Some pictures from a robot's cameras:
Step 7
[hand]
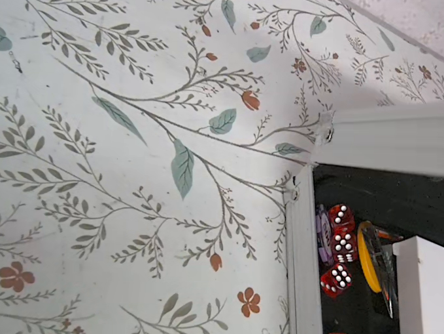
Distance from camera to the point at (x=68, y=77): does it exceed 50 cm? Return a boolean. false
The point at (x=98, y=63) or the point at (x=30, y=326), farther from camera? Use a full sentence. Between the point at (x=98, y=63) and the point at (x=30, y=326), the greater distance from the camera belongs to the point at (x=98, y=63).
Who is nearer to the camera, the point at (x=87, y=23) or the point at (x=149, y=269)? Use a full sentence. The point at (x=87, y=23) and the point at (x=149, y=269) differ in depth, and the closer of them is the point at (x=149, y=269).
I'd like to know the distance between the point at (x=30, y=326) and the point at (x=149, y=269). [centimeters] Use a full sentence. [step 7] Between the point at (x=30, y=326) and the point at (x=149, y=269), the distance is 6.4 cm.
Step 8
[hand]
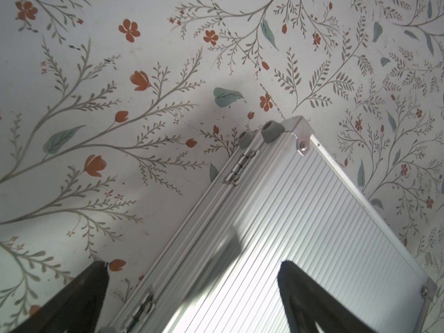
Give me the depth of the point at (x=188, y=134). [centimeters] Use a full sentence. The z-distance from the camera to the point at (x=188, y=134) is 17.1 cm.
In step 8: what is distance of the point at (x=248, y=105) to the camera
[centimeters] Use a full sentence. From where the picture was taken, the point at (x=248, y=105) is about 20.0 cm away.
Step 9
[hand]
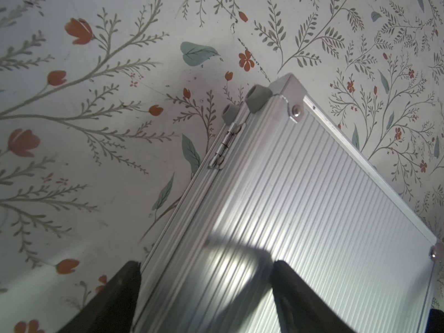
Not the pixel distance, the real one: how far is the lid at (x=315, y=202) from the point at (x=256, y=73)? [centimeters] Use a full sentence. distance from the lid at (x=315, y=202) to the point at (x=256, y=73) is roughly 12.4 cm
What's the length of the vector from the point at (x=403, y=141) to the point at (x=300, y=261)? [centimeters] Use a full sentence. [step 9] The point at (x=403, y=141) and the point at (x=300, y=261) are 28.7 cm apart.
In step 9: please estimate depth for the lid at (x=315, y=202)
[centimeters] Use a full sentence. The lid at (x=315, y=202) lies at roughly 11.1 cm from the camera.
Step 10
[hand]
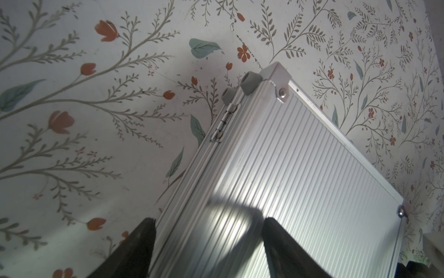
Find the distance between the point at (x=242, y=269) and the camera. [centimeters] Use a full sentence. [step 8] Along the camera's viewing axis, the point at (x=242, y=269) is 11.7 cm out.
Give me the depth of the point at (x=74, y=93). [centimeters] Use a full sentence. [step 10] Looking through the camera, the point at (x=74, y=93) is about 12.0 cm away.
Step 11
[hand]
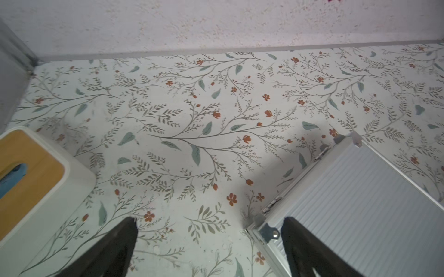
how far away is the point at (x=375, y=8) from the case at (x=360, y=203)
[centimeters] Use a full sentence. The distance from the case at (x=360, y=203) to the point at (x=375, y=8) is 48.0 cm.
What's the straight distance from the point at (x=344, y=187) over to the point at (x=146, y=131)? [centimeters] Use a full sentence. The estimated distance from the point at (x=146, y=131) to the point at (x=344, y=187) is 31.2 cm.
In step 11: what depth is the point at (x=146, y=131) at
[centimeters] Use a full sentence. Seen from the camera, the point at (x=146, y=131) lies at a depth of 29.5 cm.
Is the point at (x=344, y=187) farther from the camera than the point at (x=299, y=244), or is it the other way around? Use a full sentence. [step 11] Measured from the camera, the farther of the point at (x=344, y=187) and the point at (x=299, y=244) is the point at (x=344, y=187).
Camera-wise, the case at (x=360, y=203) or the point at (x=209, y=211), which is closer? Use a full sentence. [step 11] Checking the case at (x=360, y=203) against the point at (x=209, y=211), the one with less depth is the case at (x=360, y=203).
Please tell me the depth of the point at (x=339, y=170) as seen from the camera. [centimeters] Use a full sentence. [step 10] In camera coordinates, the point at (x=339, y=170) has a depth of 12.1 cm.
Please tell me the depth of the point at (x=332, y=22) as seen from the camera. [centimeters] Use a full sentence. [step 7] The depth of the point at (x=332, y=22) is 45.0 cm.
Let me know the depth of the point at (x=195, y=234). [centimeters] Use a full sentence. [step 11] The camera sees the point at (x=195, y=234) at a depth of 22.4 cm.
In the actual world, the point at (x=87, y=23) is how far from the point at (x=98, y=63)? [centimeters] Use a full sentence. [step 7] As the crow flies, the point at (x=87, y=23) to the point at (x=98, y=63) is 3.1 cm.
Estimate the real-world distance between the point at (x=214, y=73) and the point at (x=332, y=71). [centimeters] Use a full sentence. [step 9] distance from the point at (x=214, y=73) to the point at (x=332, y=71) is roughly 15.0 cm
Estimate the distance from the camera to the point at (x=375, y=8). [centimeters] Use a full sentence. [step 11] The camera's distance to the point at (x=375, y=8) comes out to 38.2 cm.
